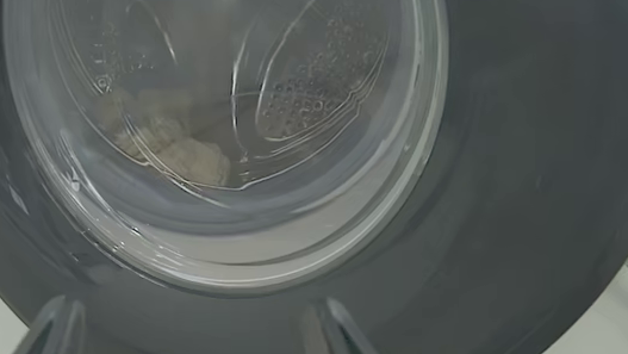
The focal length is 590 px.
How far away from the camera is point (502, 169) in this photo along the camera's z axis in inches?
11.56

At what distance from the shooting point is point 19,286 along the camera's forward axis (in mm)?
430

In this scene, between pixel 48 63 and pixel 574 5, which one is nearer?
pixel 574 5

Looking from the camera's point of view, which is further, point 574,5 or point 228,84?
point 228,84

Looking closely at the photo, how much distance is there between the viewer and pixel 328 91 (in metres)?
0.461

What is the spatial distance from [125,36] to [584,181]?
1.077ft

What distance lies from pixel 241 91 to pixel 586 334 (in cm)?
88.0

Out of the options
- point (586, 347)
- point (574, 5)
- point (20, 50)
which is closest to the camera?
point (574, 5)

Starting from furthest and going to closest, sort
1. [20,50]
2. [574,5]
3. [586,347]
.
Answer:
[586,347]
[20,50]
[574,5]

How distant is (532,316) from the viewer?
298mm

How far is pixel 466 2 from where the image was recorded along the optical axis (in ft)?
0.933

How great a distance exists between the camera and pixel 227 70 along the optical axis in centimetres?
45.8

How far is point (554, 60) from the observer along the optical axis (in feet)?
0.888

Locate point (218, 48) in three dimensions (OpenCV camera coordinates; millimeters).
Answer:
(-73, -98, 451)

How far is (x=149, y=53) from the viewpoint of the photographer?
451mm

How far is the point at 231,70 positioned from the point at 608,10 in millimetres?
269

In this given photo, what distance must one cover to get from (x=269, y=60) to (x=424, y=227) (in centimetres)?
19.8

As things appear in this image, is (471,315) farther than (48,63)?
No

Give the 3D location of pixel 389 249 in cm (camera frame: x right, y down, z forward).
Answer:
(4.1, 4.2, 34.1)

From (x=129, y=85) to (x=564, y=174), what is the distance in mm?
321

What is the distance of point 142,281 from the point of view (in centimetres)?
42.6

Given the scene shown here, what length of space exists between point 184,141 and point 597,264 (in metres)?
0.315

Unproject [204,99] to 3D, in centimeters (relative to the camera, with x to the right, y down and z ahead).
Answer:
(-8.8, -6.2, 46.8)
